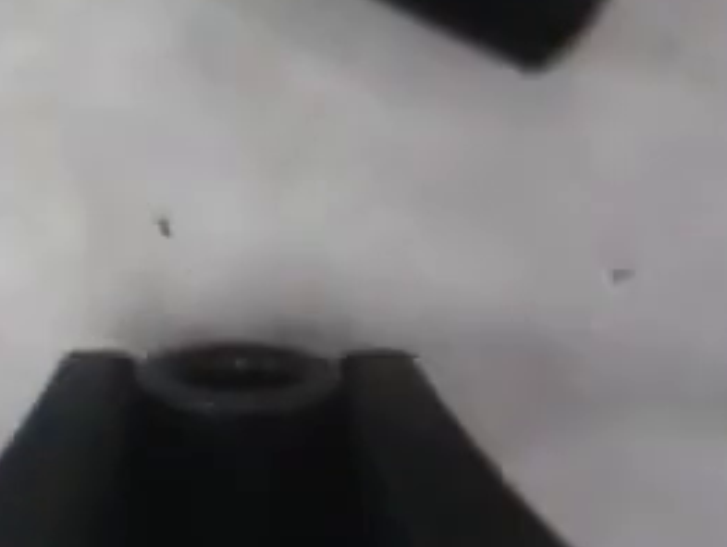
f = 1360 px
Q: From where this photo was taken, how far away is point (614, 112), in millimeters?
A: 132
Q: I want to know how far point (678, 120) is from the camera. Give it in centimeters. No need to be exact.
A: 13
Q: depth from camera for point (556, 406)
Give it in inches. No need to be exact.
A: 6
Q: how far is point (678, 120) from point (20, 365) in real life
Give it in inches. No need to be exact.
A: 3
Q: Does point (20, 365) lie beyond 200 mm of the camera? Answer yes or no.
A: no
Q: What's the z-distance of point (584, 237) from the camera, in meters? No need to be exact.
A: 0.14
